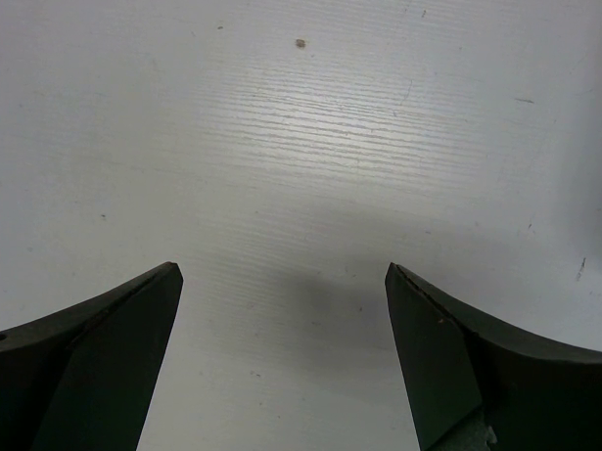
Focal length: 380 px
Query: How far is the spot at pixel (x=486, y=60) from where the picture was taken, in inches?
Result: approx. 9.2 in
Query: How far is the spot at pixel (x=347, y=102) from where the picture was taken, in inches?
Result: approx. 9.8 in
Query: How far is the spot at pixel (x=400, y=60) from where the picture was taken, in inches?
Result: approx. 9.5 in
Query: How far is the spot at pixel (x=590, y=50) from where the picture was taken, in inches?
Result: approx. 8.9 in
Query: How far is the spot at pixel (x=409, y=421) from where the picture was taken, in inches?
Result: approx. 10.5 in
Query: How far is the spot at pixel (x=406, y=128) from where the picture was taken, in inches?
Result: approx. 9.7 in
